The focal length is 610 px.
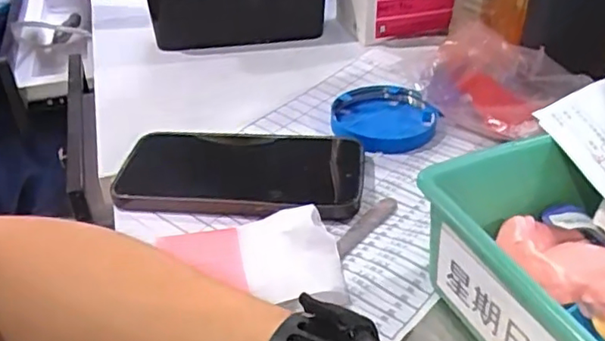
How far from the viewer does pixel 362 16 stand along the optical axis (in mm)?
583

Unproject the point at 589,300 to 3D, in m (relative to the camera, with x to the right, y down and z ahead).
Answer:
(0.120, 0.054, 0.254)

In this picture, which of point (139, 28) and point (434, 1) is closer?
point (434, 1)

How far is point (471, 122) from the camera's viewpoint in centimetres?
44.1

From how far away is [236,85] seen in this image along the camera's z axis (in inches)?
21.23

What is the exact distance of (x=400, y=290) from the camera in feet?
1.04

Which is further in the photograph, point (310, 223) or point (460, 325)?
point (310, 223)

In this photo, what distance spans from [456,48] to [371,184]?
0.505ft

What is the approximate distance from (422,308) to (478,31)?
0.26m

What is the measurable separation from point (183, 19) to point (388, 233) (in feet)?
1.17

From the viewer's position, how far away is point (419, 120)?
46.9cm

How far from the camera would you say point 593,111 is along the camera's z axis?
334 mm

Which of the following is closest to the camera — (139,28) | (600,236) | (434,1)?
(600,236)

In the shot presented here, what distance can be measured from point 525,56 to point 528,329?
11.28 inches

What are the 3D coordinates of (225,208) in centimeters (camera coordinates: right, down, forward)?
(-4.9, 2.4, 38.1)

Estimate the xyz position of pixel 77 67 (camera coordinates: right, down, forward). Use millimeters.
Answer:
(-285, -130, 767)

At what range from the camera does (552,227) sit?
0.33 m

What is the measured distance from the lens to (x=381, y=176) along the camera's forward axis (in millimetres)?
412

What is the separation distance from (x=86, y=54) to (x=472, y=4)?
0.71m

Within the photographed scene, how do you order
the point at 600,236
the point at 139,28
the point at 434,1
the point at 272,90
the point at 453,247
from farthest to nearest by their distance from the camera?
the point at 139,28 → the point at 434,1 → the point at 272,90 → the point at 600,236 → the point at 453,247

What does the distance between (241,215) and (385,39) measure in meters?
0.29

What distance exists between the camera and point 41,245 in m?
0.29
